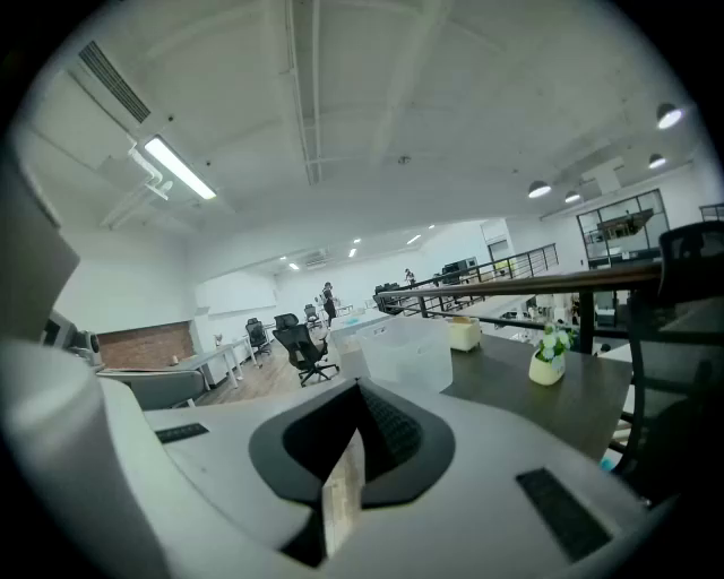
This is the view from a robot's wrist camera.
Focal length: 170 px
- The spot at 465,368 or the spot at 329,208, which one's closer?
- The spot at 465,368, by the look of it.
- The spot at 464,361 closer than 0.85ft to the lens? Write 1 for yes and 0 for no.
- 0
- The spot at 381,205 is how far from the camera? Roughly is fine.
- It's roughly 10ft from the lens.
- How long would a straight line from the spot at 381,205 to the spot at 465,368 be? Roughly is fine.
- approx 10ft
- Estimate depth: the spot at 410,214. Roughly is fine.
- Its depth is about 10ft.
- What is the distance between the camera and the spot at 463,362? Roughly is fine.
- The camera is 2ft from the spot at 463,362.
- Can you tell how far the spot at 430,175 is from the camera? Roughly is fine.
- Depth: 10ft.
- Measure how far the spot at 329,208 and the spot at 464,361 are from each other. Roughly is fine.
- Straight line: 10ft.
